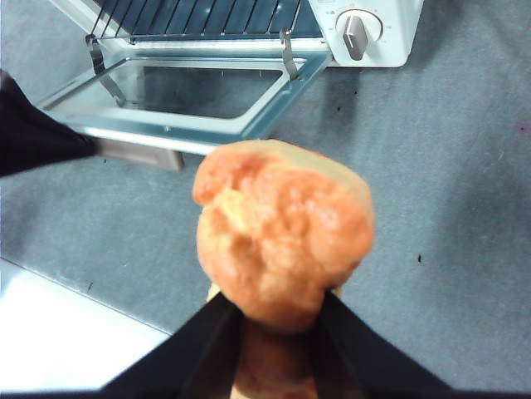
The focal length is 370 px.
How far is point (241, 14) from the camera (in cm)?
37.8
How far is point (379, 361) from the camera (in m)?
0.074
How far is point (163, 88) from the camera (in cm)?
48.0
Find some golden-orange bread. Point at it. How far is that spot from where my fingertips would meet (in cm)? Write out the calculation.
Where the fingertips would meet: at (275, 288), depth ≈ 12.3 cm
Golden-orange bread: at (286, 226), depth ≈ 9.0 cm
Forward = object depth - fingertip depth = 9.0 - 12.3 = -3.3 cm
Right of the fingertips ≈ 0.3 cm
Down from the fingertips ≈ -2.3 cm
Distance = √(forward² + right² + down²) = √((-3.3)² + 0.3² + (-2.3)²) = 4.0 cm
